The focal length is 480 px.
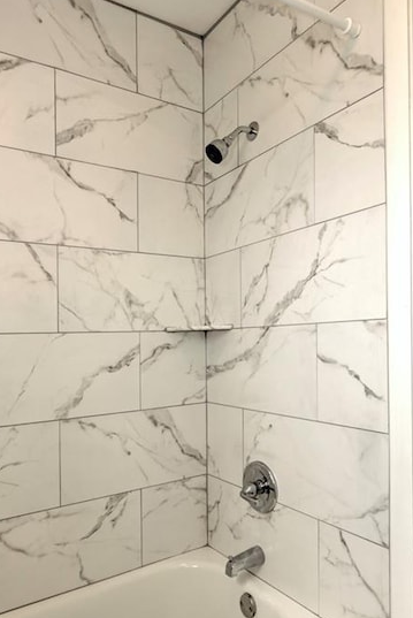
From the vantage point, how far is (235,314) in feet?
6.21

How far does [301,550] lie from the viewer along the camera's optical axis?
1.55m

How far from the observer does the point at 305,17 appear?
63.1 inches

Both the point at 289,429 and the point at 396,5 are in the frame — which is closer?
the point at 396,5

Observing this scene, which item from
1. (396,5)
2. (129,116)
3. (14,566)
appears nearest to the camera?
(396,5)

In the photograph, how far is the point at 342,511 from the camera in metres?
1.42

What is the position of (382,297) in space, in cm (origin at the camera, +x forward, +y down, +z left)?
(132, -3, -48)

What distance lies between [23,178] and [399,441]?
145 centimetres

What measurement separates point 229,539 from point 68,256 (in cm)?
128

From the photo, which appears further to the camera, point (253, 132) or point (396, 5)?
point (253, 132)

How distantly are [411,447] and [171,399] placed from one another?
3.24 ft

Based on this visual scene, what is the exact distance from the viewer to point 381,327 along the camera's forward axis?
1322 mm

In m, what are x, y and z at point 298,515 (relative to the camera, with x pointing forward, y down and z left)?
(1.57, 0.68, -0.30)

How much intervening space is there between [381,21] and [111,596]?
2052 mm

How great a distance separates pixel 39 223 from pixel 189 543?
1.42 metres

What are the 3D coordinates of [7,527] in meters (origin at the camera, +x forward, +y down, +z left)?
(1.58, 0.74, 0.67)

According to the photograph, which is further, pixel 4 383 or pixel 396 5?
pixel 4 383

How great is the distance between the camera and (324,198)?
1.51 m

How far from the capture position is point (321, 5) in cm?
154

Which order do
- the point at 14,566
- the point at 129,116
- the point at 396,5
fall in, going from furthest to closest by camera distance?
the point at 129,116 > the point at 14,566 > the point at 396,5

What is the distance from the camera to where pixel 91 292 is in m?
1.78

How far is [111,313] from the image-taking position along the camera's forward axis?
1816mm

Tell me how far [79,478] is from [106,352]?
1.54 feet
